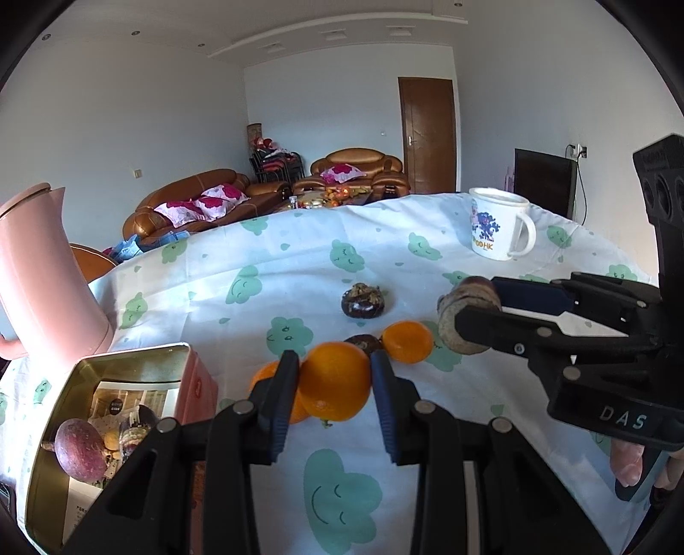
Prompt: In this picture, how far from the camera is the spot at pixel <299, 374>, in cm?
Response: 11.4 centimetres

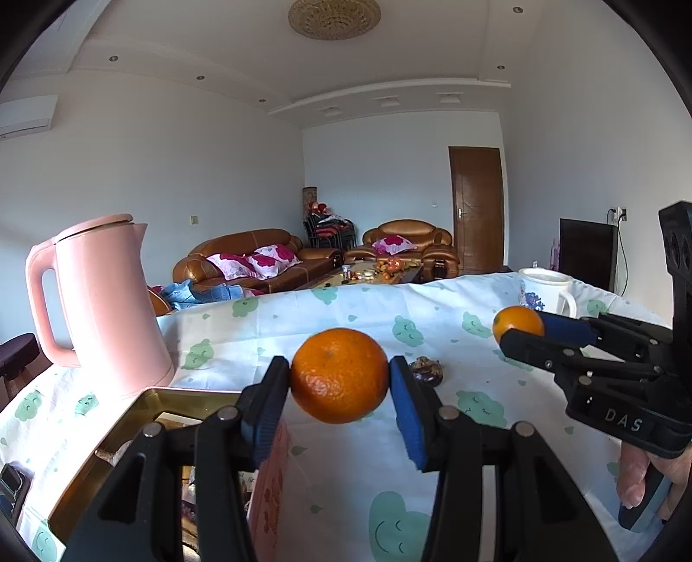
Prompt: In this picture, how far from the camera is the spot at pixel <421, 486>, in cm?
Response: 15.1 centimetres

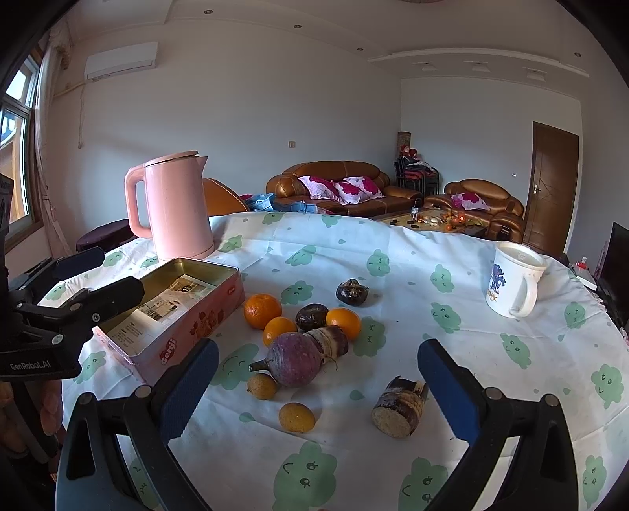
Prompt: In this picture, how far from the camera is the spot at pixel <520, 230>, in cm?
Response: 227.2 centimetres

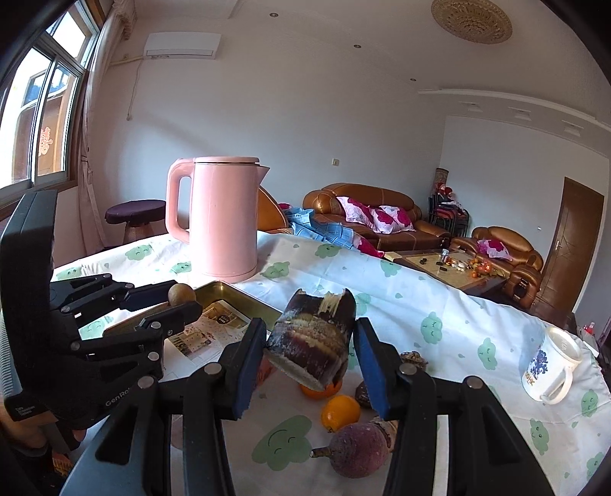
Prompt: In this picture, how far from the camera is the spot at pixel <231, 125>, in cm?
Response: 208.2 centimetres

